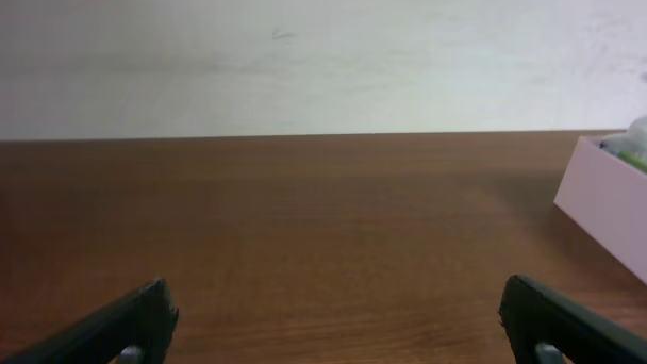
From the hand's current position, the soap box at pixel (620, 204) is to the right.
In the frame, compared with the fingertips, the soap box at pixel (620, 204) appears higher.
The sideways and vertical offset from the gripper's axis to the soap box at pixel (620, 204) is 28.6 cm to the right and 11.0 cm down.
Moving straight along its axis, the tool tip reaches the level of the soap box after 23.0 cm.
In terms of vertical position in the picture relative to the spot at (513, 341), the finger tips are further up.
